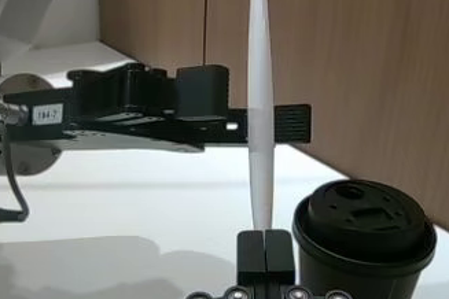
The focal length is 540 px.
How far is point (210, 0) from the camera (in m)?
0.732
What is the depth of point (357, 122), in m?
0.578
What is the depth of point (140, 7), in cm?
88.4
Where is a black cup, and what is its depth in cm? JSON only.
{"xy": [365, 236], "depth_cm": 31.4}
